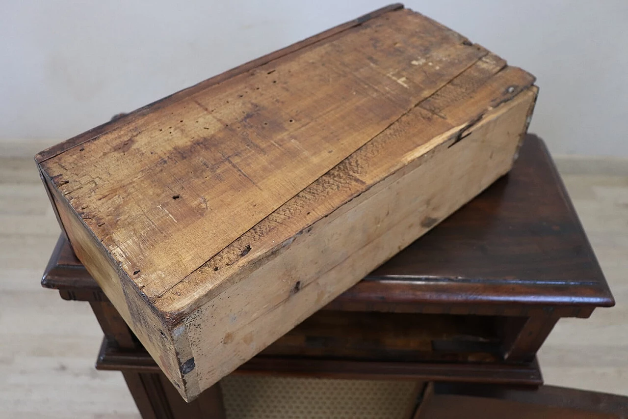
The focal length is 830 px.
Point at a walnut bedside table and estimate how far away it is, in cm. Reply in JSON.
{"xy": [416, 307], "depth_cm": 63.9}
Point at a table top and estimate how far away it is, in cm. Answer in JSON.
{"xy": [468, 253], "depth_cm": 65.3}
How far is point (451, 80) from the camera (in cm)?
64.9
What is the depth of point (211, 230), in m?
0.540
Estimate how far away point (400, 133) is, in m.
0.603
